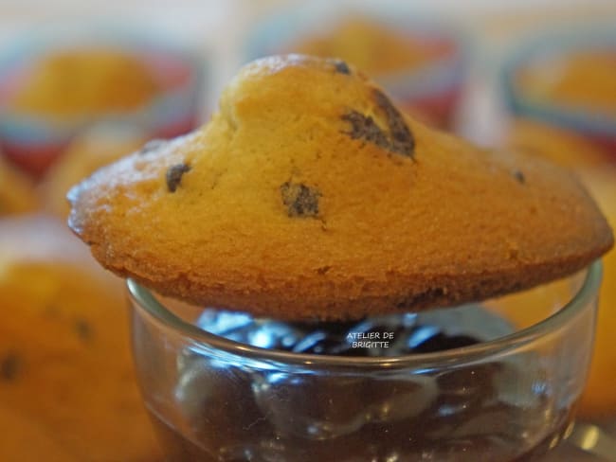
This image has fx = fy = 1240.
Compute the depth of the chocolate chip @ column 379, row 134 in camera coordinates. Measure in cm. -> 17.2 centimetres.
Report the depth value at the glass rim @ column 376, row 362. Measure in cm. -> 15.7 centimetres.
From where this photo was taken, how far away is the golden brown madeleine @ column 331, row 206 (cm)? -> 16.5 centimetres.
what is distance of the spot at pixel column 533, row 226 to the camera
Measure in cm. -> 17.2 centimetres.
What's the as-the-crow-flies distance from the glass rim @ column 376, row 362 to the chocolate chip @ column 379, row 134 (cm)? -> 3.3 centimetres.
